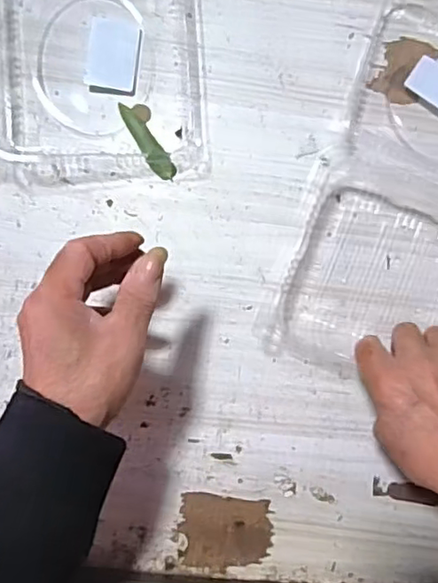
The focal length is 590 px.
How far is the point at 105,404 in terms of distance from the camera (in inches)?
14.06

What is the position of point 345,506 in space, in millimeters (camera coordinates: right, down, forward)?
(109, 183, 507)

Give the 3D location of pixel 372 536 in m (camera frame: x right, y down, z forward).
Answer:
(0.133, 0.209, 0.506)

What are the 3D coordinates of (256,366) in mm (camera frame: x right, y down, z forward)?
(34, 64, 511)

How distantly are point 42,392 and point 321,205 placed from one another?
27.3 centimetres

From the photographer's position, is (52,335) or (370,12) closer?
(52,335)

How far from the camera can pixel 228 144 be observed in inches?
20.08

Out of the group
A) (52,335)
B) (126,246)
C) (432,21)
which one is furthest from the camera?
(432,21)

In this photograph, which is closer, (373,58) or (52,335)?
(52,335)

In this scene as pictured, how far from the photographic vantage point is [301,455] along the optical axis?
509 mm

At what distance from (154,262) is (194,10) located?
0.862 feet

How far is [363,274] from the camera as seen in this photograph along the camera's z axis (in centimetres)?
50.6

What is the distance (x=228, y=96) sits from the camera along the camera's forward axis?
0.51 meters

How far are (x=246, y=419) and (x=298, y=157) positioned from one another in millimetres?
231

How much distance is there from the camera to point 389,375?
1.340ft

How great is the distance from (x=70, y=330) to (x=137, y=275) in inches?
2.02

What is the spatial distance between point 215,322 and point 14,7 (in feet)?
1.05

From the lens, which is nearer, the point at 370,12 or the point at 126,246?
the point at 126,246

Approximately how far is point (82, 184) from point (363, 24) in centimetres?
28.4

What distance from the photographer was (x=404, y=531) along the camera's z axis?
50.4 cm

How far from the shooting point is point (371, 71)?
50.3 cm

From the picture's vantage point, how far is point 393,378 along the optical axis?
15.97 inches

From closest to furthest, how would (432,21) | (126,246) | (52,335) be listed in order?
(52,335)
(126,246)
(432,21)
